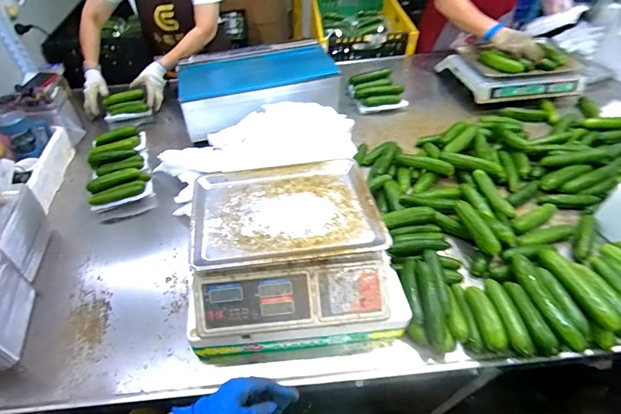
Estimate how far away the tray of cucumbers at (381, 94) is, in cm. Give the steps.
Edges: (350, 98), (403, 86)
True span ≈ 18.7 cm
Apparent span = √((403 - 350)² + (98 - 86)²) = 54 px
Focal length ≈ 350 px
Depth = focal length × true span / apparent span = 350 × 18.7 / 54 = 121.2 cm
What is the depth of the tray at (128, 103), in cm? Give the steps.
Edges: (104, 118), (152, 110)
True span ≈ 17.7 cm
Apparent span = √((152 - 104)² + (118 - 110)²) = 49 px
Depth = focal length × true span / apparent span = 350 × 17.7 / 49 = 126.4 cm
